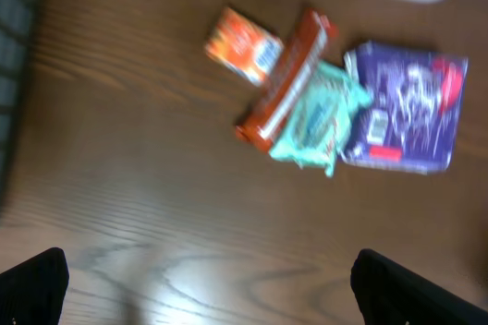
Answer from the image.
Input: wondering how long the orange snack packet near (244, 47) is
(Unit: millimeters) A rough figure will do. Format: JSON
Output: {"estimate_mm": 78}
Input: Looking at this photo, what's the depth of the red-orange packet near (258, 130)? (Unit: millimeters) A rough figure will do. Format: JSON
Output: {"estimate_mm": 352}
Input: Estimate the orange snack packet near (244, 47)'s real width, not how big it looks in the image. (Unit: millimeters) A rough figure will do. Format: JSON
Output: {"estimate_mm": 55}
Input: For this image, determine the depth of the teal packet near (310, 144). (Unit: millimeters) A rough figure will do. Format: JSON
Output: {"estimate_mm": 348}
